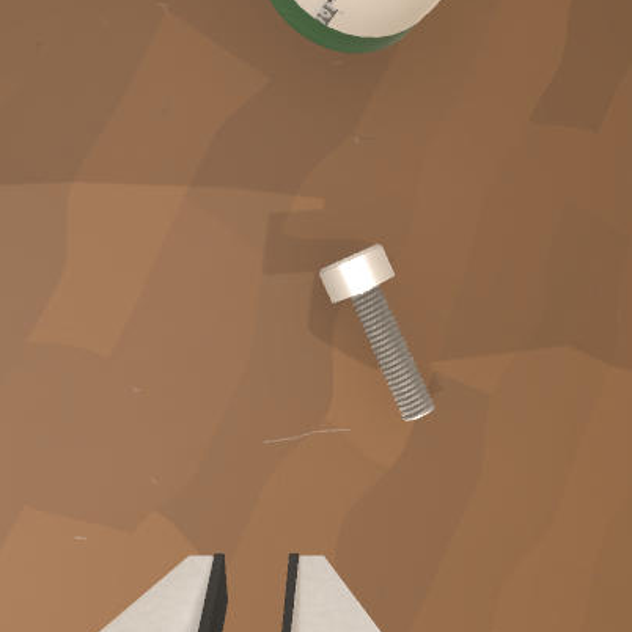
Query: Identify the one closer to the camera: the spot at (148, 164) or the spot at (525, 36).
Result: The spot at (148, 164) is the nearer one.
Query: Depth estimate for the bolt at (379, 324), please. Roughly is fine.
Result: I'd say 261 millimeters.
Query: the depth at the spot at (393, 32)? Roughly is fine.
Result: Around 267 millimeters.
